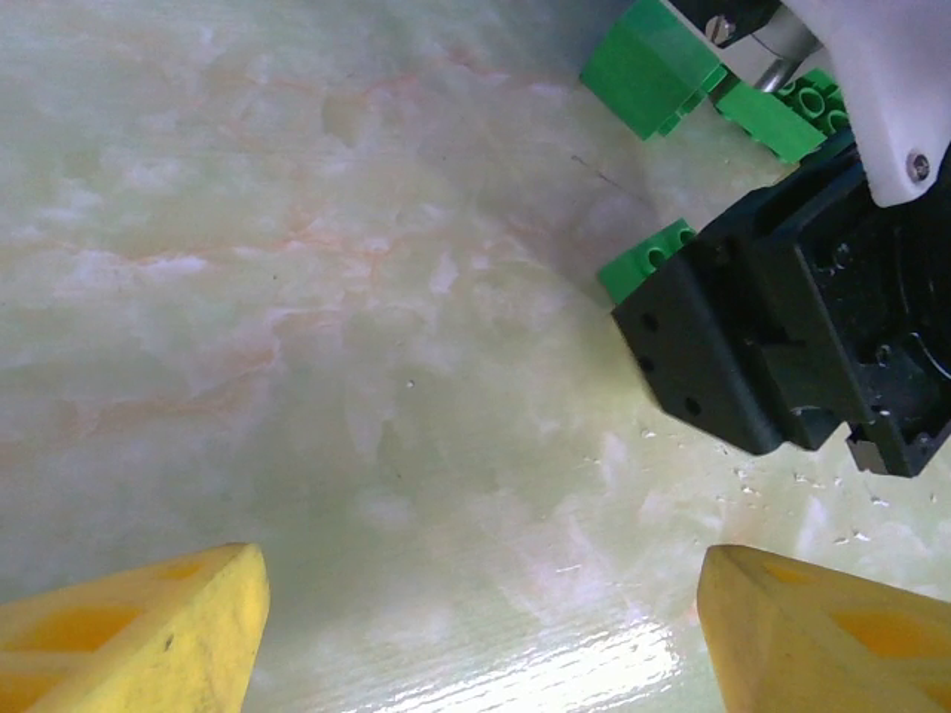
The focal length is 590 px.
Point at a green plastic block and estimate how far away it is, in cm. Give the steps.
Location: (651, 70)
Opposite edges: (611, 31), (691, 110)
Apparent size = √((691 - 611)² + (110 - 31)²) = 112 px
Actual size ≈ 4.2 cm
Distance from the camera = focal length · actual size / apparent size = 590 · 4.2 / 112 = 22.1 cm
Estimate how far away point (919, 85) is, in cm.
10.7
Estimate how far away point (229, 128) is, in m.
0.190
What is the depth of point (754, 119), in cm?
24.4
